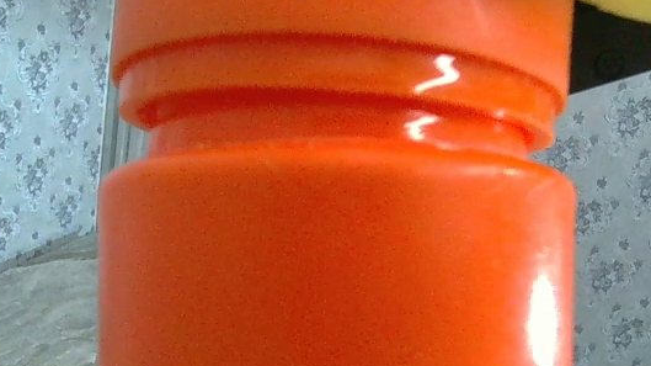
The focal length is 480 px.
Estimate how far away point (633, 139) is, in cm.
55.5
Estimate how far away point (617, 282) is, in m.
0.622
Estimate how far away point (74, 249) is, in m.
0.667
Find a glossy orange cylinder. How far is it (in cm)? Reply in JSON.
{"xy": [335, 343], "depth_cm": 4.6}
